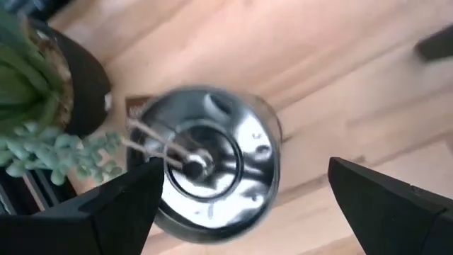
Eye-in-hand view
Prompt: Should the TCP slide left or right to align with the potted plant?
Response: left

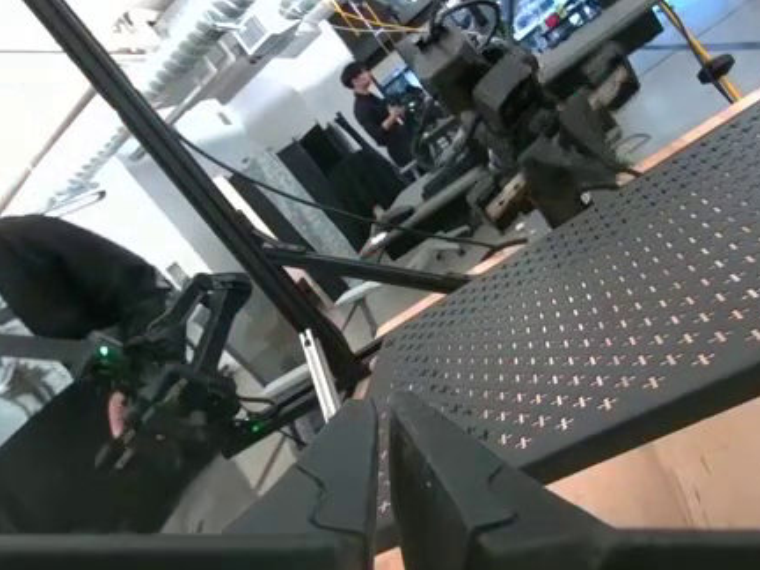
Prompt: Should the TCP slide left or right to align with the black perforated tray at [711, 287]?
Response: right

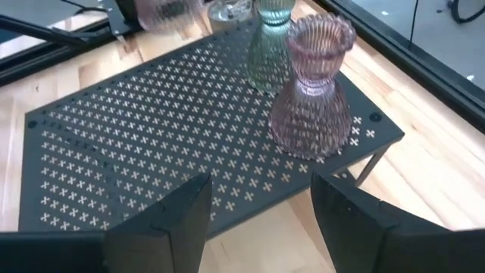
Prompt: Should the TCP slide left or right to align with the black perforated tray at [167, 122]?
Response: left

